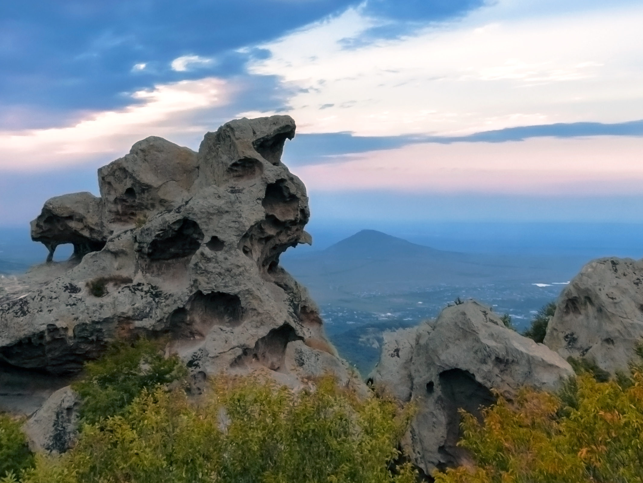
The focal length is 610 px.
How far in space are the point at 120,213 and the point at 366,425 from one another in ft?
58.8

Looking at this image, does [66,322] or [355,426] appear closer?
[355,426]

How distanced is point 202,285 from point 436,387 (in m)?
8.70

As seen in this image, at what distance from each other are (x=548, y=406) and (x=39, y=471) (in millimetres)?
9202

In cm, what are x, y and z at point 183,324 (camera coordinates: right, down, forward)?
(-457, 273, 1989)

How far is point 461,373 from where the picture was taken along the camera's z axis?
20.7 m

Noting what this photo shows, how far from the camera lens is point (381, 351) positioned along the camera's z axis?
25553 millimetres

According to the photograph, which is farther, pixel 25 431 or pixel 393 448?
pixel 25 431

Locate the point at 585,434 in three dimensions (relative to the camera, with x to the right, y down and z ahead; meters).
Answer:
(3.99, 2.92, 9.46)

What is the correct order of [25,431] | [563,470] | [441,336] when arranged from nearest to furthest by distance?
1. [563,470]
2. [25,431]
3. [441,336]

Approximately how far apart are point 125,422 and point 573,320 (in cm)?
1918

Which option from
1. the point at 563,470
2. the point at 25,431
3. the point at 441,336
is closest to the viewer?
the point at 563,470

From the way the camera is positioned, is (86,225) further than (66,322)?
Yes

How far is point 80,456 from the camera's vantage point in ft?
29.4

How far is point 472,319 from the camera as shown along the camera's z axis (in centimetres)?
2121

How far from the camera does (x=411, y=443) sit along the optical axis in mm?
20951

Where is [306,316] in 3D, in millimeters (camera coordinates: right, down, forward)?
(-652, 3253, 26630)

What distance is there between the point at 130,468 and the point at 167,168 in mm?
17120

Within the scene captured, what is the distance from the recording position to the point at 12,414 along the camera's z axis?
19.5m

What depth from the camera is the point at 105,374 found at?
57.5ft

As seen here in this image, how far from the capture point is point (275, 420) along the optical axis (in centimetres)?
887

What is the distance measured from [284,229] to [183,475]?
1558cm

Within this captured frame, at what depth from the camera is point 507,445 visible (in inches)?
421
